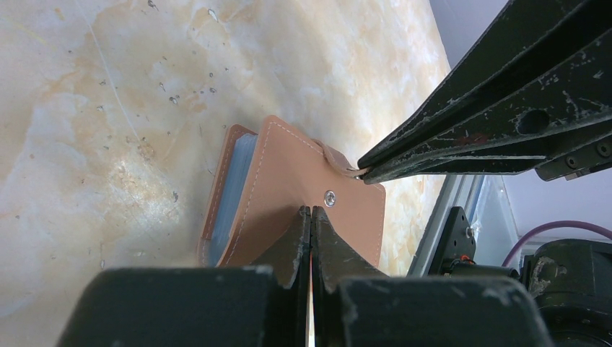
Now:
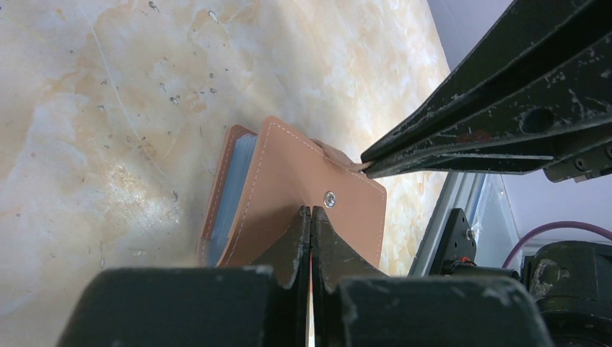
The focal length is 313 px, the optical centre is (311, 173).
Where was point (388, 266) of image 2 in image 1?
[388, 265]
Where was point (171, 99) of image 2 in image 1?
[170, 99]
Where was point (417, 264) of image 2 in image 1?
[417, 263]
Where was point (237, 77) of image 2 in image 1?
[236, 76]
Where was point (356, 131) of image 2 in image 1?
[357, 130]
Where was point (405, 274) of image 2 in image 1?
[405, 273]
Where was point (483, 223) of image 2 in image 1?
[482, 221]
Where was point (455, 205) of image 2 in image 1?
[455, 203]
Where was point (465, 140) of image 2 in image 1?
[462, 143]
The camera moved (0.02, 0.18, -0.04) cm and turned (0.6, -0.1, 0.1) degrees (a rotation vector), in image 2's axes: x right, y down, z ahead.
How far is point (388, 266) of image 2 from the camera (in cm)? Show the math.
In image 1: (388, 265)
Lens distortion: small
With the camera's turn undone = (388, 265) rotated by (-0.6, 0.1, -0.1) degrees = (389, 268)
Parallax in y = 268 − 266 = 2 px, too small to triangulate
Depth by eye ≈ 25.7 cm
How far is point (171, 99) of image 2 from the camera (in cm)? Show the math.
In image 1: (170, 99)
Lens distortion: small
With the camera's turn undone = (170, 99) rotated by (-0.6, 0.1, -0.1) degrees = (171, 103)
Parallax in y = 103 − 99 = 4 px, too small to triangulate
Depth by eye ≈ 13.8 cm
